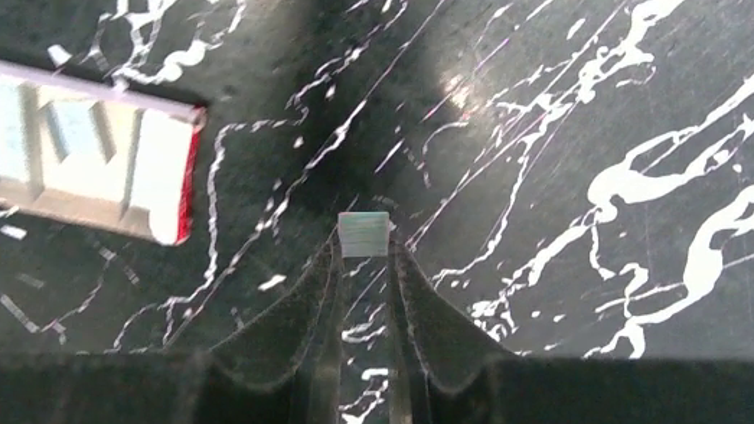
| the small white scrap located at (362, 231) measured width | 1.4 centimetres |
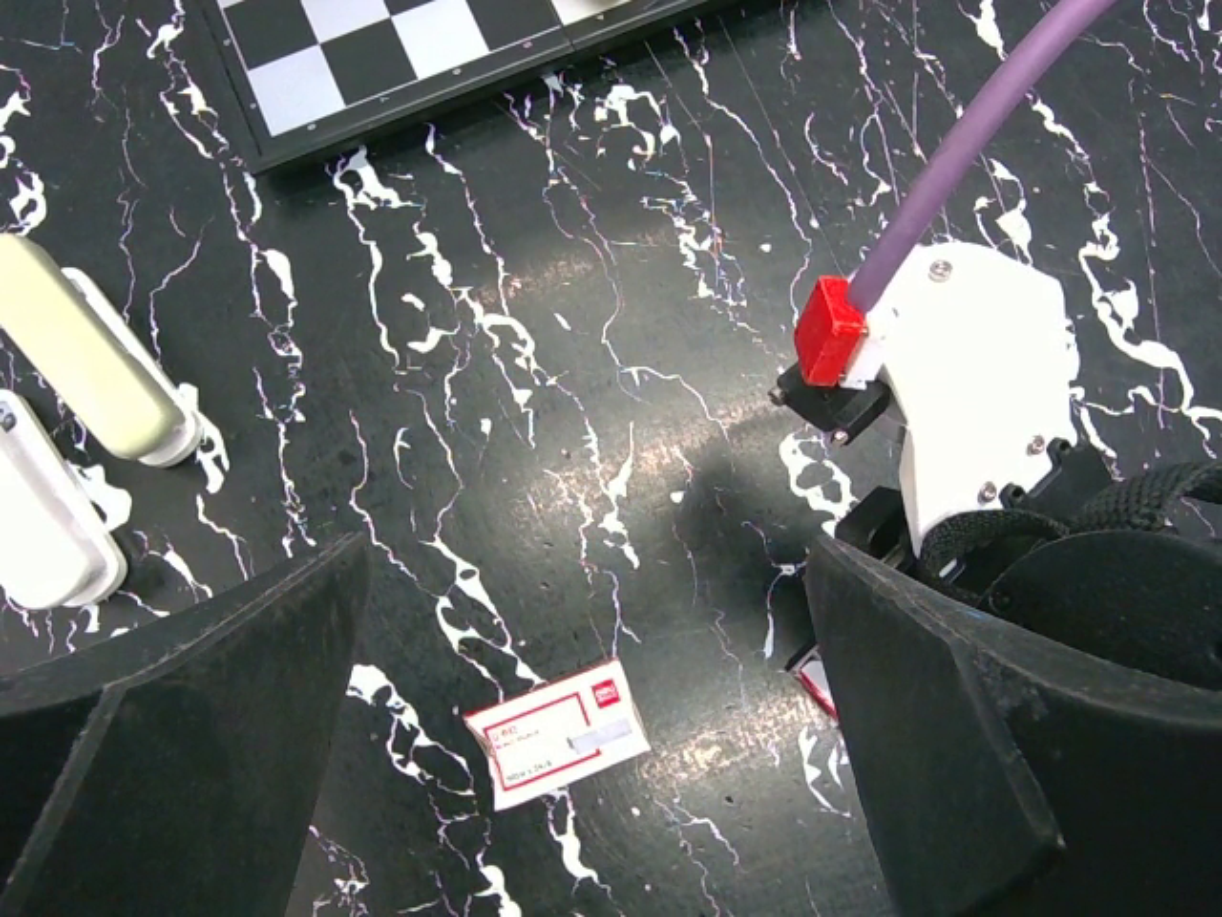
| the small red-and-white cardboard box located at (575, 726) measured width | 3.8 centimetres |
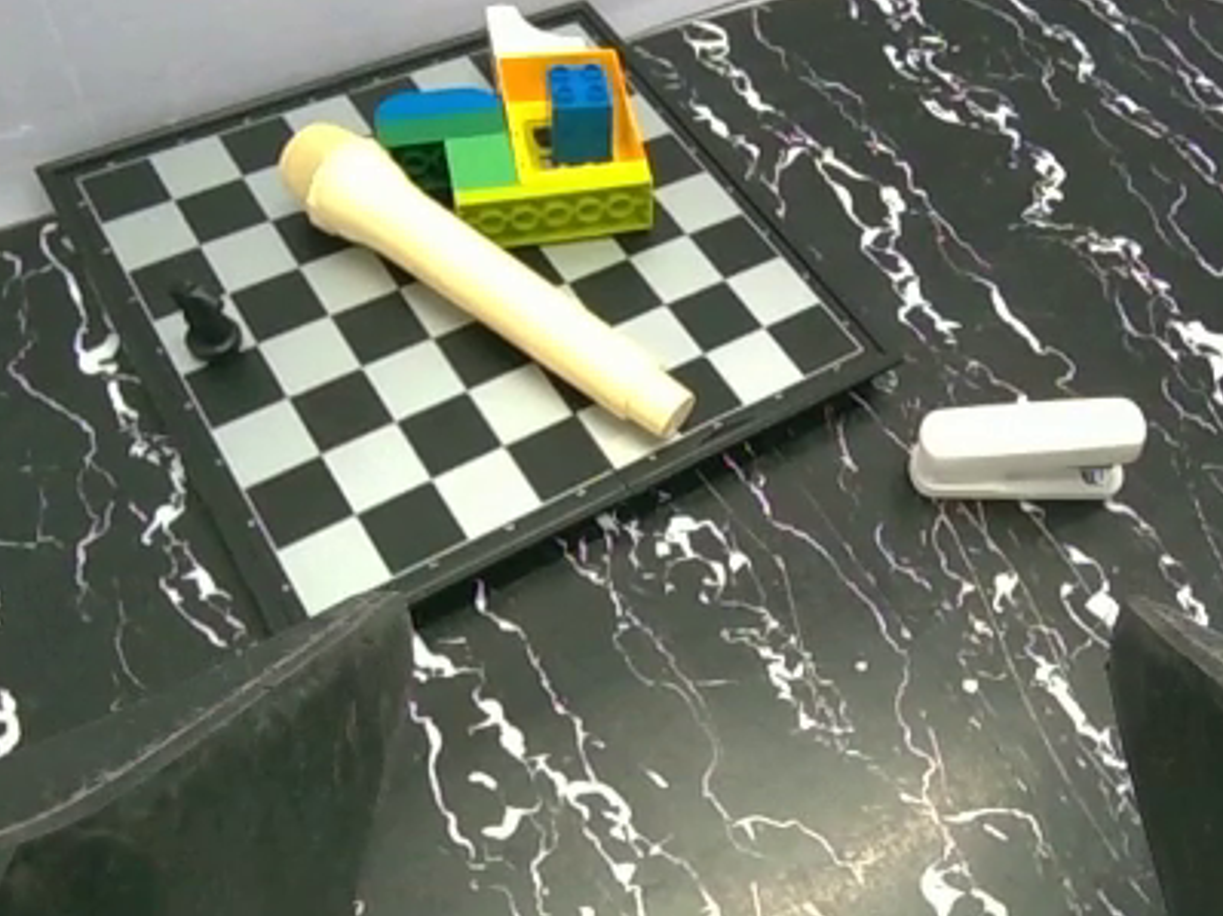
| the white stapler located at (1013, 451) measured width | 4.7 centimetres |
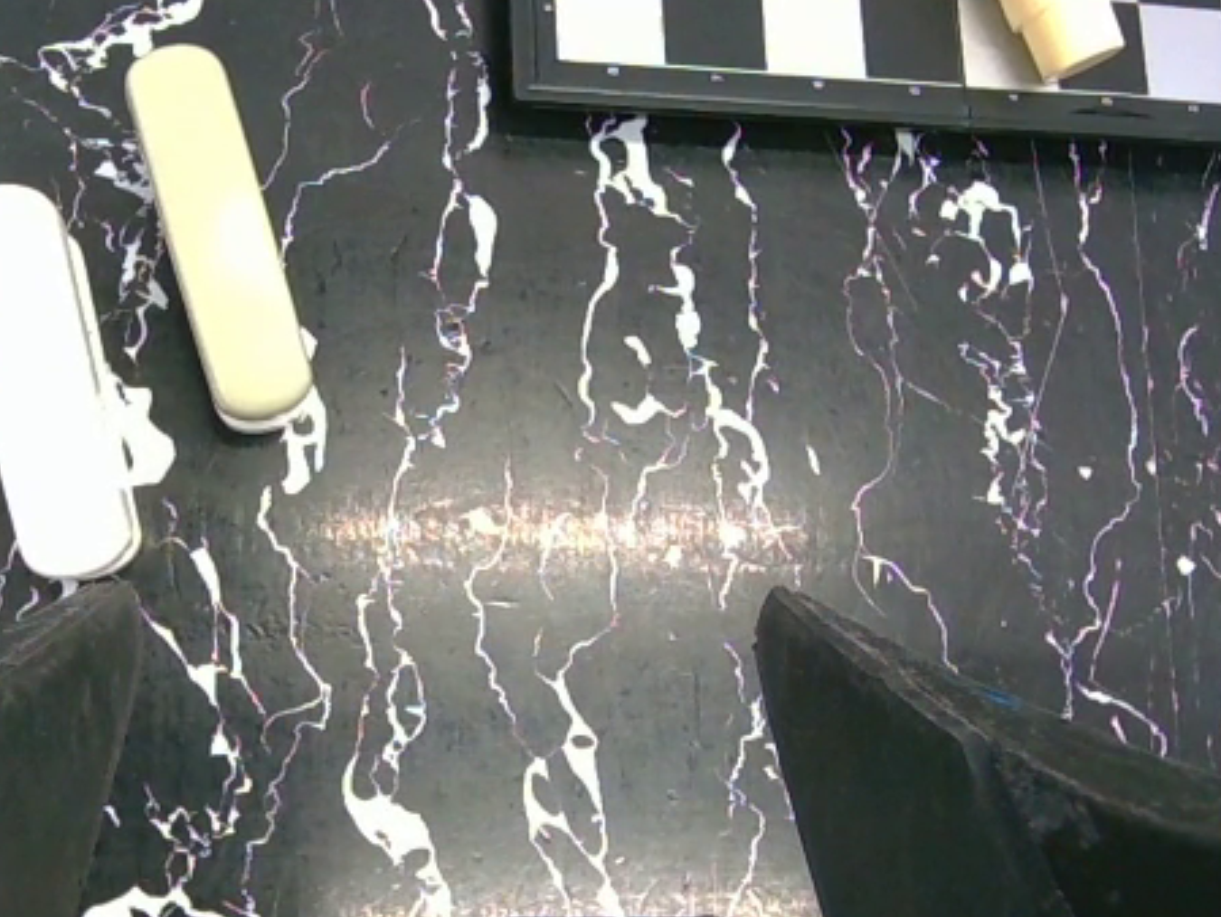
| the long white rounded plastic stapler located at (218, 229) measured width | 2.7 centimetres |
